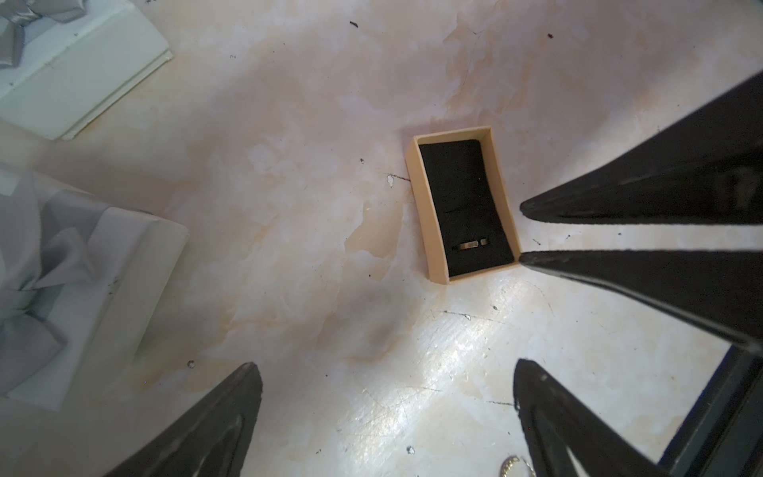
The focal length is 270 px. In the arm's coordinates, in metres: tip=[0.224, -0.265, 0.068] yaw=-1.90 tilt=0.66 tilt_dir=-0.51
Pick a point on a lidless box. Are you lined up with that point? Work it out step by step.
Lidless box: at (454, 177)
Where the gripper would land if lowered vertically: (370, 341)
Gap right in the picture ≈ 0.047 m
Gap up in the picture ≈ 0.089 m
Picture right, in the arm's axes = (cos(yaw), sin(yaw)) = (cos(-1.90), sin(-1.90)) = (-0.323, -0.946)
Picture up, in the arm's axes = (-sin(yaw), cos(yaw)) = (0.946, -0.323)
Move = gap right × picture right + gap up × picture up = 0.047 × (-0.323, -0.946) + 0.089 × (0.946, -0.323) = (0.069, -0.073) m
Target = tip + move = (0.224, -0.265) + (0.069, -0.073) = (0.293, -0.338) m
Length of the move = √(0.069² + (-0.073)²) = 0.100 m
Lined up (within 0.02 m)? 0.100 ≥ 0.02, so no
